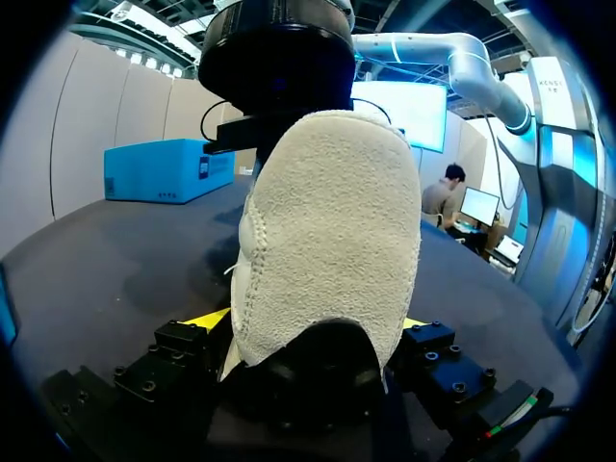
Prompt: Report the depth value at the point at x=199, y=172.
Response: approximately 16.8 in

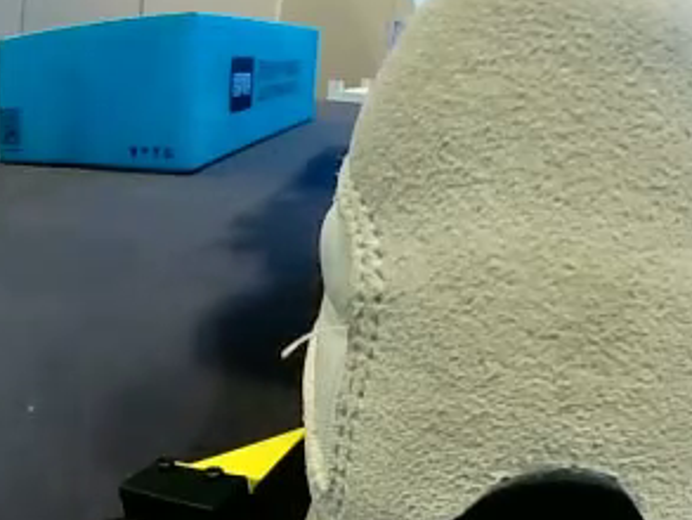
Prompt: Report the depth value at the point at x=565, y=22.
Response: approximately 2.4 in

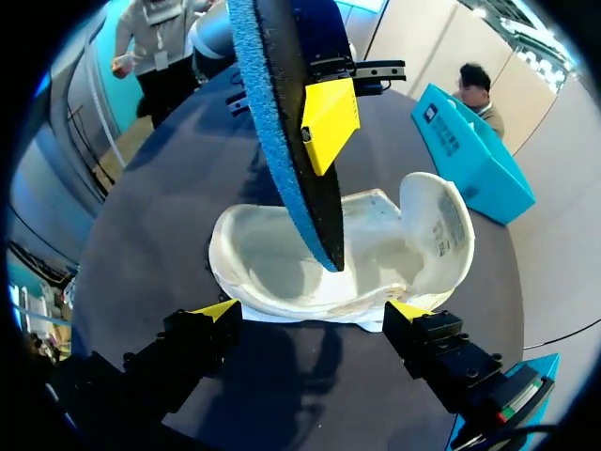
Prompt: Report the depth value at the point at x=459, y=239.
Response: approximately 3.3 in

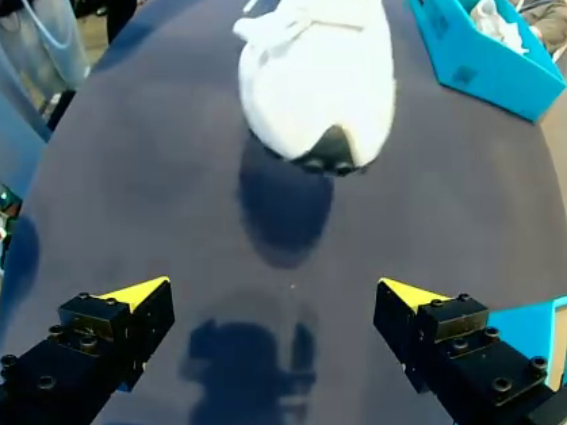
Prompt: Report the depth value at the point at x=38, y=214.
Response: approximately 11.4 in

